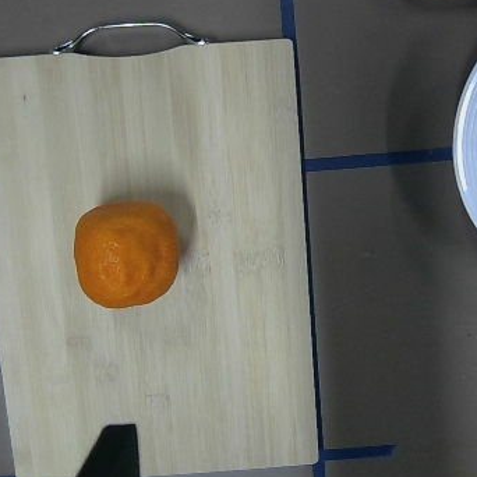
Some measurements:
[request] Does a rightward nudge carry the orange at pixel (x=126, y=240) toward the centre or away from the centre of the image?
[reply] toward the centre
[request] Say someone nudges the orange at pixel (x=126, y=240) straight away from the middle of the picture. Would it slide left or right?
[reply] left
